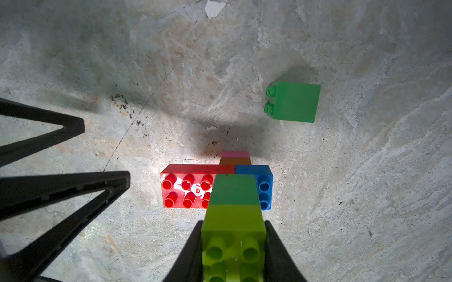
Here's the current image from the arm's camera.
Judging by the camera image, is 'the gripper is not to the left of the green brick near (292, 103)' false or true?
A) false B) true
A) false
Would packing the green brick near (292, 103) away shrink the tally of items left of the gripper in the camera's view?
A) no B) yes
A) no
